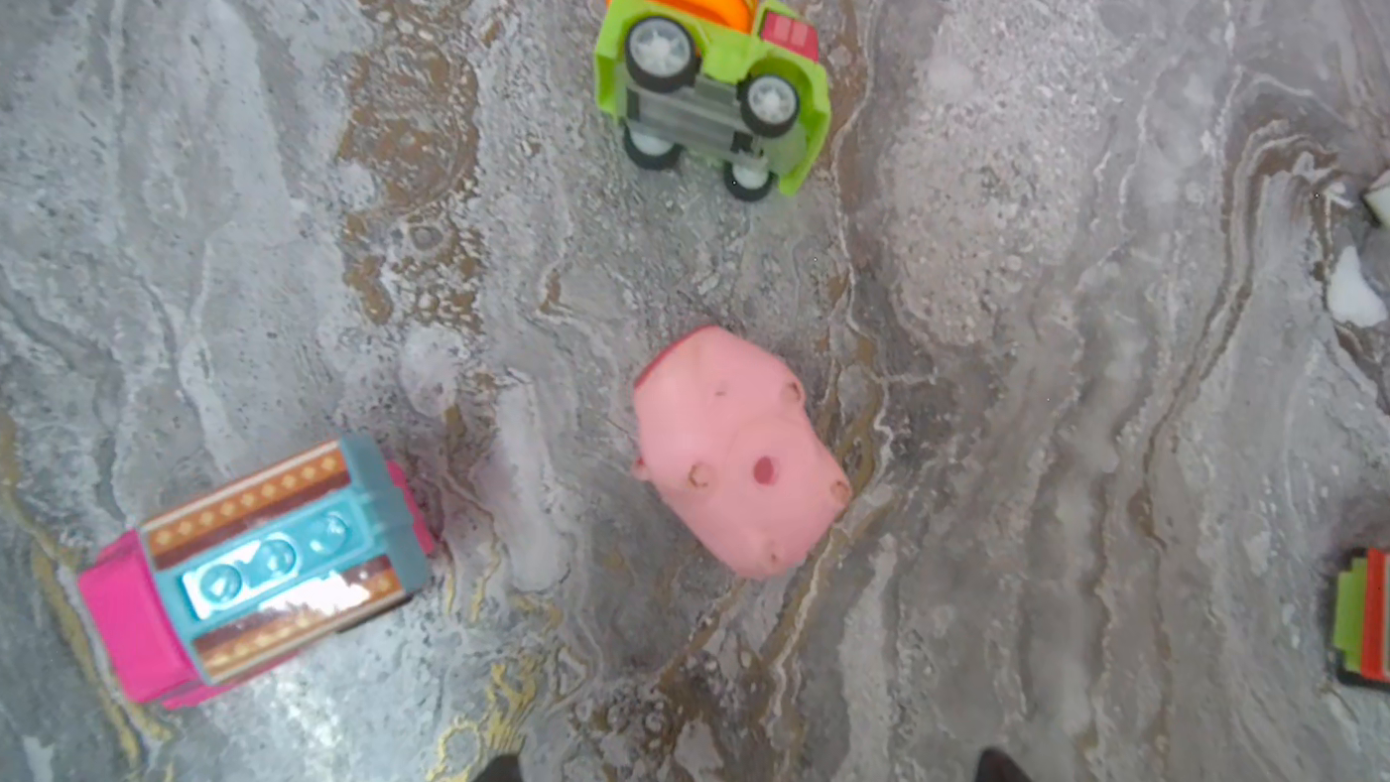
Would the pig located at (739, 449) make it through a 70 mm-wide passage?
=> yes
